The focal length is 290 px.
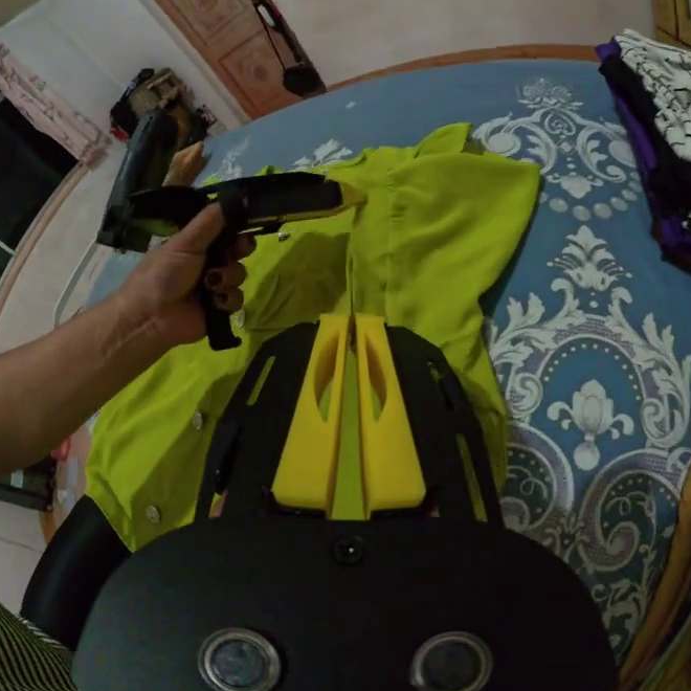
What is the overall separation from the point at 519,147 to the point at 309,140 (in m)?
0.49

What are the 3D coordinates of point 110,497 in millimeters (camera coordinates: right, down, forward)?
(-440, 293, 407)

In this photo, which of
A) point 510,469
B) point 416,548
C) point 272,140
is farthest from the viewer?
point 272,140

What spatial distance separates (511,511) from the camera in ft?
0.63

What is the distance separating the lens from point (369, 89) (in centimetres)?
59.8

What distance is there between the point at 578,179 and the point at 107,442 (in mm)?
891

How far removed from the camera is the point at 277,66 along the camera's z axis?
6.741 ft

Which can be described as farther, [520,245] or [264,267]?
[264,267]

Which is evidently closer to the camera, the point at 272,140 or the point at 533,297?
the point at 533,297

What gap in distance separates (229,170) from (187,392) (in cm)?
71.3

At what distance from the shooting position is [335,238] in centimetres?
40.2

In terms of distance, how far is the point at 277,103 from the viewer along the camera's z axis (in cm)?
251.0

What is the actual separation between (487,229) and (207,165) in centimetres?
107.6

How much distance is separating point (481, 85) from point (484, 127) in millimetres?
189

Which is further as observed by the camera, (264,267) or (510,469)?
(264,267)

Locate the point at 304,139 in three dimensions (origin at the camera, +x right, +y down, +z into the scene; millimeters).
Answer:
(-105, -510, 619)

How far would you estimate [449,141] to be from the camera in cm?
31.6

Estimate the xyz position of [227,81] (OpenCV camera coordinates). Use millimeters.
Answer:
(-1354, -2947, 2319)

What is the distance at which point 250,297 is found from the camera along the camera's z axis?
43.0 cm

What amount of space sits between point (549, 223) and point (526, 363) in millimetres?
171

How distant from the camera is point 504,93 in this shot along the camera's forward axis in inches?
15.02

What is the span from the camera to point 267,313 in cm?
39.8

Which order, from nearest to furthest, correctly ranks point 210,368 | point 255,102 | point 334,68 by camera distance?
point 210,368
point 334,68
point 255,102
